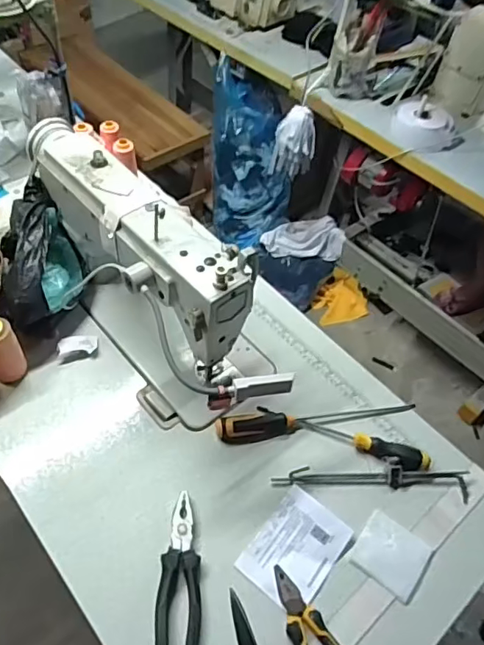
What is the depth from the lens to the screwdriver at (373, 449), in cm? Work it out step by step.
Opposite edges: (299, 425), (431, 465)
Physical size across the line of sight ≈ 19.7 cm
Size in the image = √((431 - 299)² + (465 - 425)²) = 138 px
Focal length ≈ 510 px
Depth = focal length · physical size / size in the image = 510 · 19.7 / 138 = 72.8 cm
